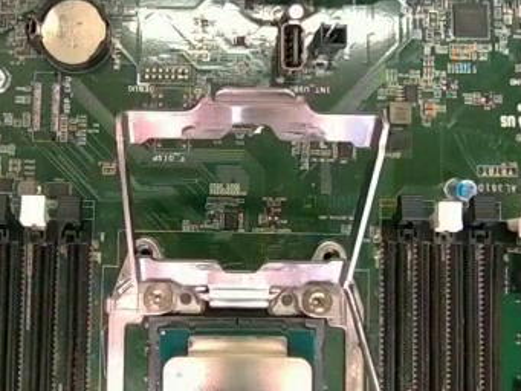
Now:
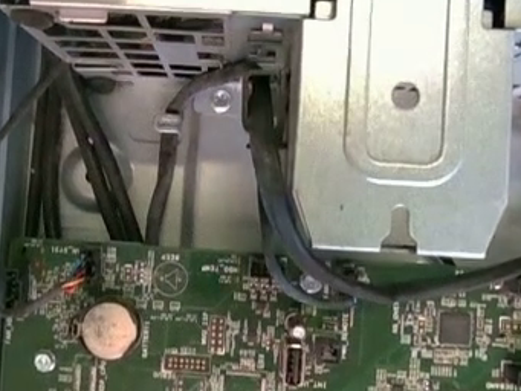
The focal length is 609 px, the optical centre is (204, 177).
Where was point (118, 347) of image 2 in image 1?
[85, 49]
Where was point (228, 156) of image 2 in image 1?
out of view
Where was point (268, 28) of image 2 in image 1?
out of view
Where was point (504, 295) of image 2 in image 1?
out of view
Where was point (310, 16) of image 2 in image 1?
out of view
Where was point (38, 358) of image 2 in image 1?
out of view
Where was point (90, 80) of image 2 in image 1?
out of view
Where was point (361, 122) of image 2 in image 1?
out of view
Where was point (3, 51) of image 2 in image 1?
out of view
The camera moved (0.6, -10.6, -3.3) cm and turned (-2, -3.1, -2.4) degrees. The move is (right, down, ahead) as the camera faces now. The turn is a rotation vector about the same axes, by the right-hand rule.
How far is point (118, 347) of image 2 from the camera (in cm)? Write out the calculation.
In image 1: (85, 49)
Lens distortion: small
Without the rotation = (85, 49) rotated by (2, 3.1, 2.4) degrees = (124, 24)
Disparity in y = 24 - 347 = -323 px
Pixels from centre = 24 - 177 = -153 px
Depth = (focal length × move down - pixels from centre × move ahead) / disparity = (609 × (-10.6) - (-153) × (-3.3)) / (-323) = (-6455.4 - 504.9) / (-323) = -6960.3 / (-323) = 21.5 cm
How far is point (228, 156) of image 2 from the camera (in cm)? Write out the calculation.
In image 1: out of view, so can't triangulate
Estimated depth ≈ 23.5 cm
